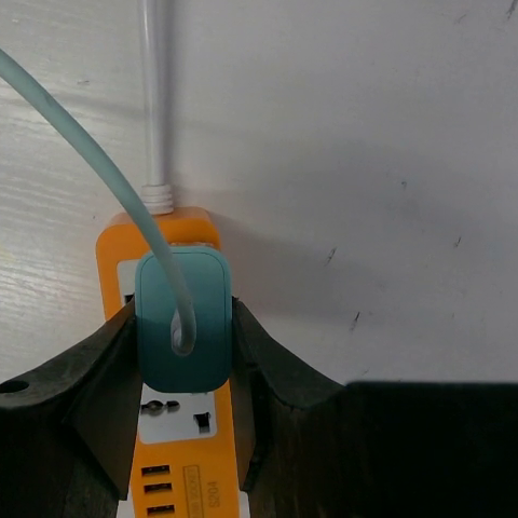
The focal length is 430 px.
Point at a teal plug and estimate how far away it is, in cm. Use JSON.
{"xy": [201, 371], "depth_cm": 12.6}
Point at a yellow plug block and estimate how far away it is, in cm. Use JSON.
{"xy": [182, 479], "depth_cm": 18.8}
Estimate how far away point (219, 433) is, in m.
0.18
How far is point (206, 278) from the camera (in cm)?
12.4
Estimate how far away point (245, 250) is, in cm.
19.8
